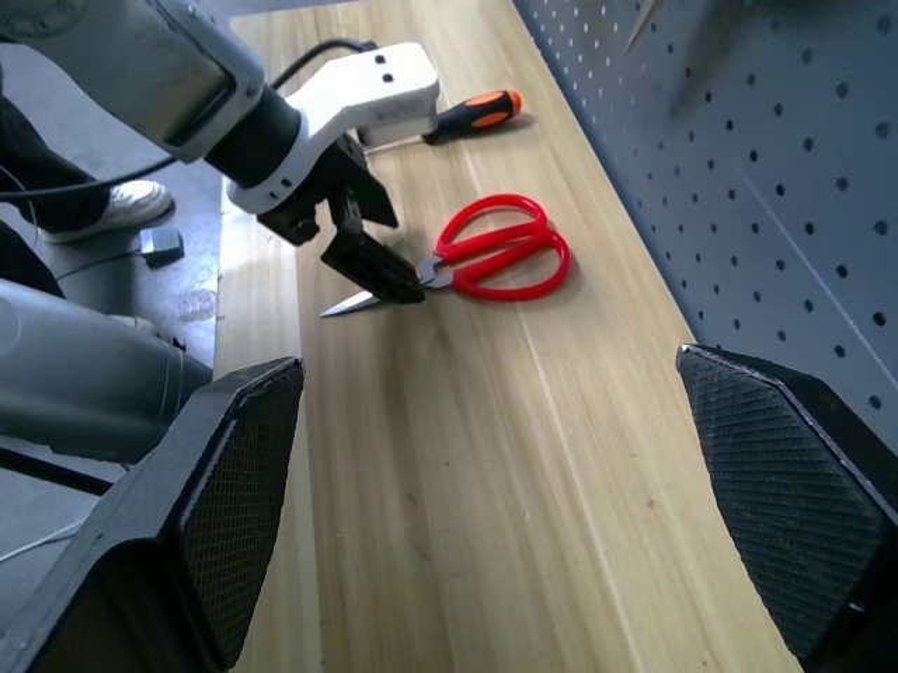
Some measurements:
Q1. checking depth order, the scissors at (x=519, y=241) or the shoe at (x=138, y=202) nearer the camera?
A1. scissors

Q2. From where this photo was taken, how far away is the orange-and-black screwdriver in inches? Digits only.
A2. 17.4

Q3. Determine the physical width of the scissors at (x=519, y=241). Answer in inches. Digits only.
A3. 3.5

Q4. Estimate how far the shoe at (x=138, y=202) lies from the scissors at (x=519, y=241) in the physical scene. Answer in inches. Digits only.
A4. 47.5

